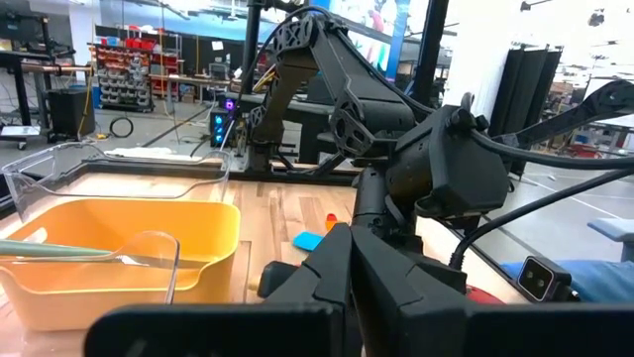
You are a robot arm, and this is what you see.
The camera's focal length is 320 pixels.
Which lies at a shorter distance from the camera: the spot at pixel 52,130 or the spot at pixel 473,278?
The spot at pixel 473,278

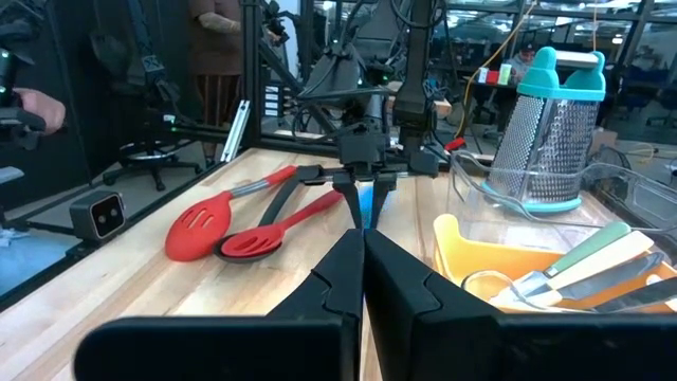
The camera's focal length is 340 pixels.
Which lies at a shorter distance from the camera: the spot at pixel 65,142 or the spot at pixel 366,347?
The spot at pixel 366,347

